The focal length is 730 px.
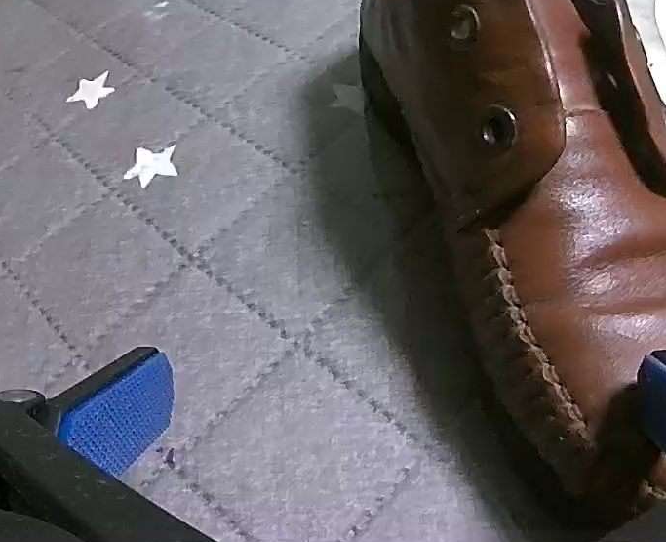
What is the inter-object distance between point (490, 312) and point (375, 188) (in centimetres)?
9.9

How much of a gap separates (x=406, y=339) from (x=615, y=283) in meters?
0.076

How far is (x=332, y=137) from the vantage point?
28.6cm

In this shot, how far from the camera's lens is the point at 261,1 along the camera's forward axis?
0.358 metres

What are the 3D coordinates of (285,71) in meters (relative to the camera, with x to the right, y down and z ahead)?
(-0.022, -0.089, 0.317)

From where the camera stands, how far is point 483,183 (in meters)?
0.178

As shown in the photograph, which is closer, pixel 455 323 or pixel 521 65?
pixel 521 65

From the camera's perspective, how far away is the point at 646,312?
16.5 centimetres

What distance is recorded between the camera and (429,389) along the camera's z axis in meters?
0.214

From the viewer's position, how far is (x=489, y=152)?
174 mm

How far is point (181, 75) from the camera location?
324 mm

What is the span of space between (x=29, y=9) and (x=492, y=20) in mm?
324

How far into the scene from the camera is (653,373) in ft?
0.454

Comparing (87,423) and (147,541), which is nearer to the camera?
(147,541)

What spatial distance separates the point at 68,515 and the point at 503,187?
0.130 m

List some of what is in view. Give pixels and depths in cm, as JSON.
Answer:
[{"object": "brown leather shoe", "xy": [584, 205], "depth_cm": 17.2}]

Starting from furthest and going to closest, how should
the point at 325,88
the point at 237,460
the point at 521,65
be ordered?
the point at 325,88 > the point at 237,460 > the point at 521,65

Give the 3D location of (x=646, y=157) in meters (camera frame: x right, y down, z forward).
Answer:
(0.083, -0.029, 0.178)
